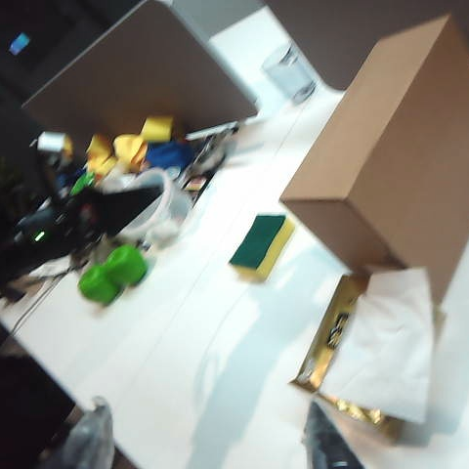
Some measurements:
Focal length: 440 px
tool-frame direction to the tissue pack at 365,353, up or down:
down
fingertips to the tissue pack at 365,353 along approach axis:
8.7 in
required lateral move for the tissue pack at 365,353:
right
